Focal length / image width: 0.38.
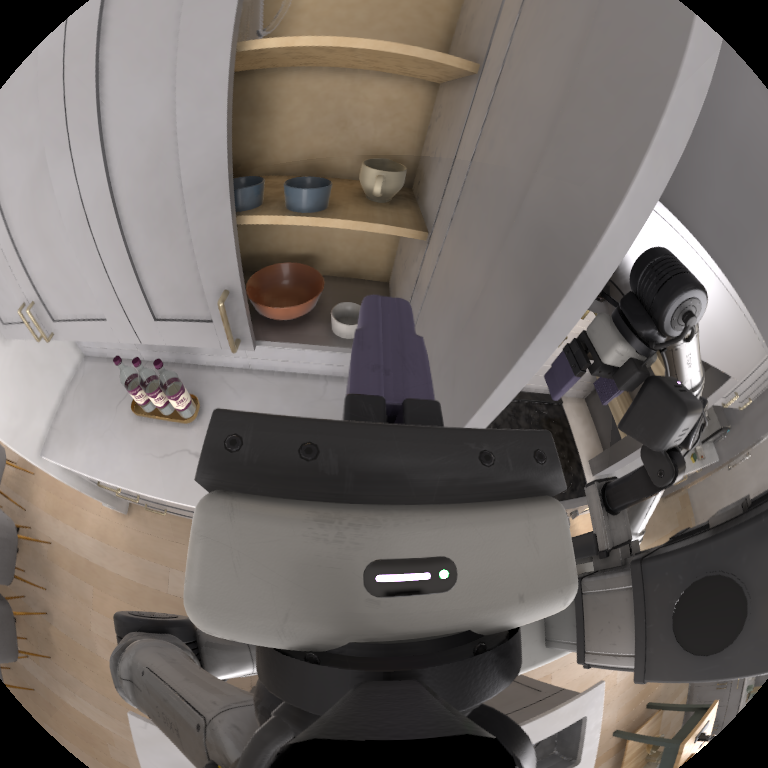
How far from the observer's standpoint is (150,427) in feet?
3.079

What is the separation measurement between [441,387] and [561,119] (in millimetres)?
257

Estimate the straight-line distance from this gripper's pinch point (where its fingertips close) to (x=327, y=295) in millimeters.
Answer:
707

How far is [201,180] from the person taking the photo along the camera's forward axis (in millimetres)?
312

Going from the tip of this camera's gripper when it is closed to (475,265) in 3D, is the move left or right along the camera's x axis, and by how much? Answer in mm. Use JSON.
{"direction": "right", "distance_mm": 85}

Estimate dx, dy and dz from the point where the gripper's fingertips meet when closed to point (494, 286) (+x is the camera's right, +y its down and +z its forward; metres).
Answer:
(0.083, -0.047, 0.067)

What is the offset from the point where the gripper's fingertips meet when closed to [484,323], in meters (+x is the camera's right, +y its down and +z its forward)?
(0.078, -0.021, 0.080)

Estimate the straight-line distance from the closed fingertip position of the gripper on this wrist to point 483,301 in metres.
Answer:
0.123

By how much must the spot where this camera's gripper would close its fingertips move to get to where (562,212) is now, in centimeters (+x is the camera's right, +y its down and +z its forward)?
(9.5, -6.6, -1.5)

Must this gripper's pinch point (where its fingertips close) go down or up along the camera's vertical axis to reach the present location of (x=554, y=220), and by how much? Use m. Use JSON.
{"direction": "up", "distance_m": 0.064}

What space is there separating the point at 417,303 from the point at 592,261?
0.391m

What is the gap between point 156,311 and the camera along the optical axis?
52.3 cm

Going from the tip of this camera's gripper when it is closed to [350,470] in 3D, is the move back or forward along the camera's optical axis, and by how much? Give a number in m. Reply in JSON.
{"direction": "back", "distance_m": 0.068}

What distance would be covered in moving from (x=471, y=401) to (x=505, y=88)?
12.24 inches

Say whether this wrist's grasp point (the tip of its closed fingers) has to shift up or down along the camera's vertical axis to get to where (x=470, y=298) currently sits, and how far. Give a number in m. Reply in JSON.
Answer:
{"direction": "up", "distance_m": 0.053}

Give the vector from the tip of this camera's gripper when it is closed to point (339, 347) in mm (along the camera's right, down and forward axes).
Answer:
(-103, -62, 549)

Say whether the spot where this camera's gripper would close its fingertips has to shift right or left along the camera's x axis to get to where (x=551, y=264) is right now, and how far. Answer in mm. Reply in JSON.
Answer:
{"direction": "right", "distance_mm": 90}

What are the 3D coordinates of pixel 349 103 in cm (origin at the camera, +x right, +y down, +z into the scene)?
(-7.7, -62.5, 43.3)

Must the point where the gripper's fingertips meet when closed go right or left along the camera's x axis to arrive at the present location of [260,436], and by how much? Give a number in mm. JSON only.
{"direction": "left", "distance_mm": 26}

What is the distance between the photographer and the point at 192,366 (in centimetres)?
114.8
